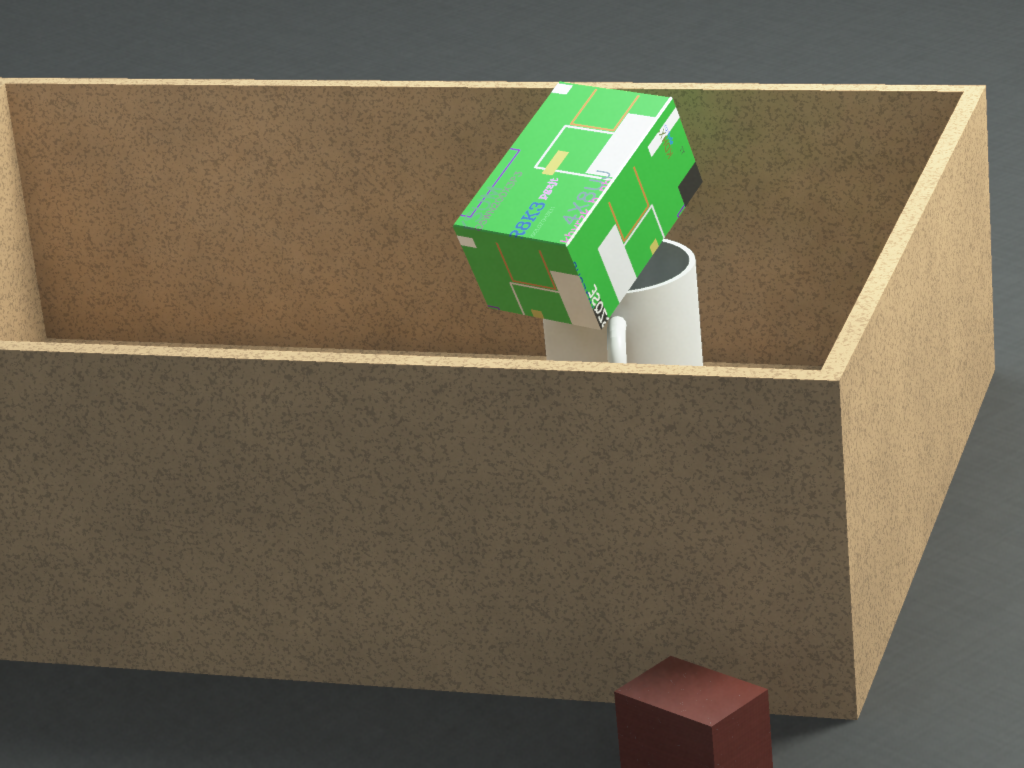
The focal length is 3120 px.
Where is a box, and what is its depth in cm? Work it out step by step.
Position in the image: (579, 204)
Edge pixels: (504, 310), (652, 95)
Span in the image = √((652 - 504)² + (310 - 95)²) = 261 px
Actual span ≈ 14.0 cm
Distance = focal length × actual span / span in the image = 3120 × 14.0 / 261 = 167.4 cm
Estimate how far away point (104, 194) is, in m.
1.888
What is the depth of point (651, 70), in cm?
233.6
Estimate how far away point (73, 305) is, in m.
1.927
